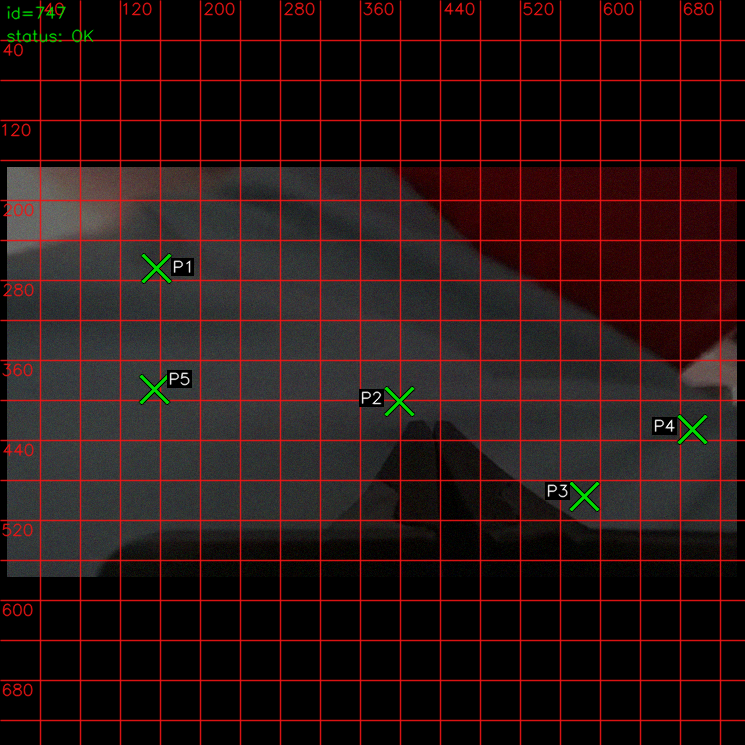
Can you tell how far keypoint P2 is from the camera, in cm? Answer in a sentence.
The depth is 15.2 centimetres.
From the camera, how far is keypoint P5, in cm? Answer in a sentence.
Keypoint P5 sits about 16.5 centimetres away.
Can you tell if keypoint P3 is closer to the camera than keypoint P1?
Yep
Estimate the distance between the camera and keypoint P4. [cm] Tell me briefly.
Depth: 14.9 centimetres.
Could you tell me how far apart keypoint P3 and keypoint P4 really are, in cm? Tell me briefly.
5.0 centimetres or so.
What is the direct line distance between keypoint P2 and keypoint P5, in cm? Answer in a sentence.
I get 9.3 centimetres.
